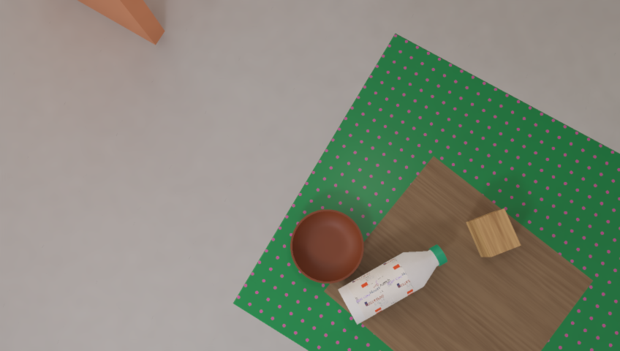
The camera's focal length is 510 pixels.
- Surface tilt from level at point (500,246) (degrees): 0
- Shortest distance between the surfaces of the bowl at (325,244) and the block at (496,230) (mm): 165
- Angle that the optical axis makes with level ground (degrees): 81
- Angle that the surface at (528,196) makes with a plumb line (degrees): 90
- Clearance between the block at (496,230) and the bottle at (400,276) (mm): 58
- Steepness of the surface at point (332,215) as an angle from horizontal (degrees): 52
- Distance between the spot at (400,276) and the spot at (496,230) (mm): 158
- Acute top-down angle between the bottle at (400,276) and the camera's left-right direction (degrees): 29
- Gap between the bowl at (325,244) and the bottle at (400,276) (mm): 8
